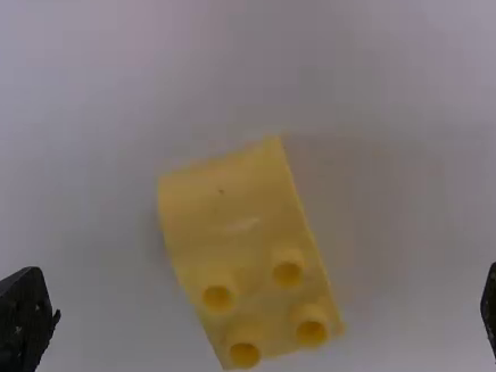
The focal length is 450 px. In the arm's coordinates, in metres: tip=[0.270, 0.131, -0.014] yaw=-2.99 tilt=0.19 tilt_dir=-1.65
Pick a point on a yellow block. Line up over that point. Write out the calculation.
Yellow block: pixel (251, 258)
Going straight down, the gripper lands at: (266, 284)
Error right in the image: about -0.003 m
Error up in the image: about 0.006 m
Image right, in the arm's axes = (cos(yaw), sin(yaw)) = (cos(-2.99), sin(-2.99)) = (-0.989, -0.151)
Image up, in the arm's axes = (-sin(yaw), cos(yaw)) = (0.151, -0.989)
Move = error right * image right + error up * image up = -0.003 * (-0.989, -0.151) + 0.006 * (0.151, -0.989) = (0.004, -0.005) m
Goal = tip + move = (0.270, 0.131) + (0.004, -0.005) = (0.274, 0.126) m
Distance to move = sqrt(0.004^2 + (-0.005)^2) = 0.006 m
Lined up before the move (within 0.02 m)? 0.006 < 0.02, so yes
